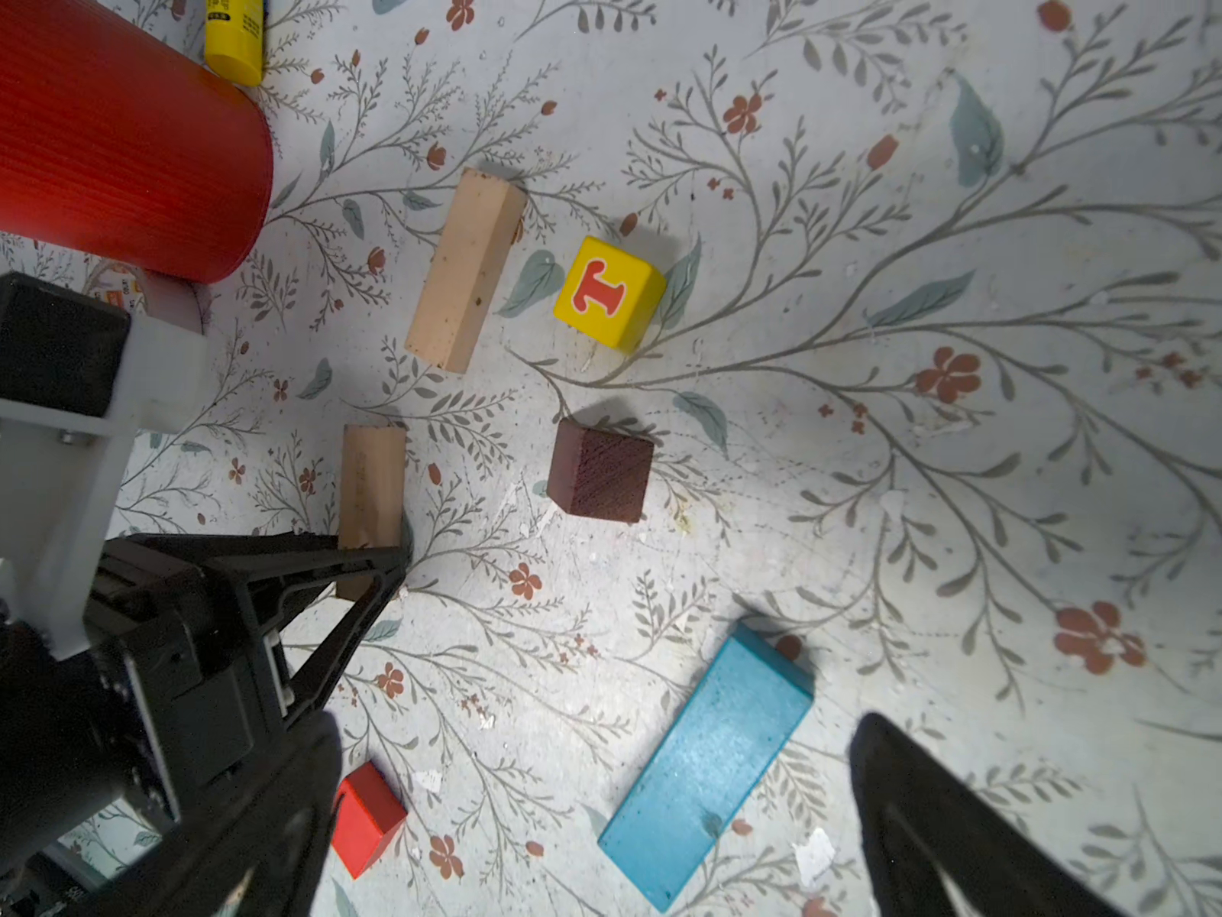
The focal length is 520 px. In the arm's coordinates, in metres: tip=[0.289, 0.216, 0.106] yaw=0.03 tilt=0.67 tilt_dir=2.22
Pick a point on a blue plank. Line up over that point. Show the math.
Blue plank: at (748, 704)
Where the gripper would land: (706, 617)
Gap right in the picture ~ 0.016 m
Gap up in the picture ~ -0.021 m
Picture right, in the arm's axes = (cos(yaw), sin(yaw)) = (cos(0.03), sin(0.03)) = (1.000, 0.030)
Picture up, in the arm's axes = (-sin(yaw), cos(yaw)) = (-0.030, 1.000)
Move = gap right * picture right + gap up * picture up = 0.016 * (1.000, 0.030) + (-0.021) * (-0.030, 1.000) = (0.017, -0.021) m
Target = tip + move = (0.289, 0.216) + (0.017, -0.021) = (0.306, 0.195) m
Distance to move = sqrt(0.017**2 + (-0.021)**2) = 0.027 m
Lined up to begin with (within 0.02 m)? 0.027 >= 0.02, so no
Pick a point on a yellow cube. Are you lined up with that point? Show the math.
Yellow cube: at (610, 297)
Where the gripper would land: (706, 617)
Gap right in the picture ~ -0.025 m
Gap up in the picture ~ 0.104 m
Picture right, in the arm's axes = (cos(yaw), sin(yaw)) = (cos(0.03), sin(0.03)) = (1.000, 0.030)
Picture up, in the arm's axes = (-sin(yaw), cos(yaw)) = (-0.030, 1.000)
Move = gap right * picture right + gap up * picture up = -0.025 * (1.000, 0.030) + 0.104 * (-0.030, 1.000) = (-0.028, 0.103) m
Target = tip + move = (0.289, 0.216) + (-0.028, 0.103) = (0.261, 0.319) m
Distance to move = sqrt((-0.028)**2 + 0.103**2) = 0.107 m
Lined up (within 0.02 m)? 0.107 >= 0.02, so no
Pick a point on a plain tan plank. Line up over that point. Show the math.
Plain tan plank: at (488, 205)
Where the gripper would land: (706, 617)
Gap right in the picture ~ -0.079 m
Gap up in the picture ~ 0.148 m
Picture right, in the arm's axes = (cos(yaw), sin(yaw)) = (cos(0.03), sin(0.03)) = (1.000, 0.030)
Picture up, in the arm's axes = (-sin(yaw), cos(yaw)) = (-0.030, 1.000)
Move = gap right * picture right + gap up * picture up = -0.079 * (1.000, 0.030) + 0.148 * (-0.030, 1.000) = (-0.083, 0.146) m
Target = tip + move = (0.289, 0.216) + (-0.083, 0.146) = (0.206, 0.362) m
Distance to move = sqrt((-0.083)**2 + 0.146**2) = 0.168 m
Lined up to begin with (within 0.02 m)? 0.168 >= 0.02, so no
